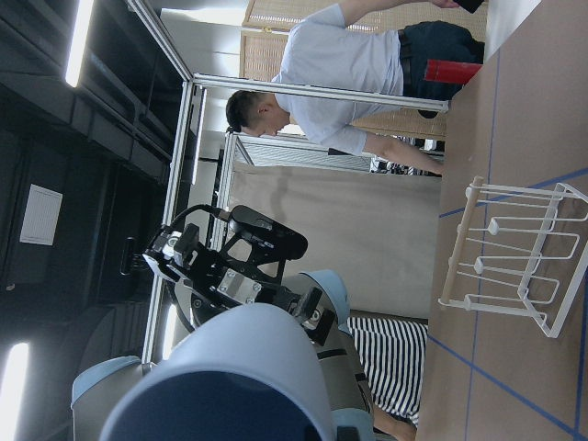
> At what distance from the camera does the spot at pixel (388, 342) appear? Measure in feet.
approx. 5.9ft
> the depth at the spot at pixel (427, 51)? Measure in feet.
approx. 5.0ft
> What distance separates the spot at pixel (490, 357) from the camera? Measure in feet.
approx. 3.0ft
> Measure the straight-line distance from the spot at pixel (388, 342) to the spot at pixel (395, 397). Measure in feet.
approx. 0.7ft
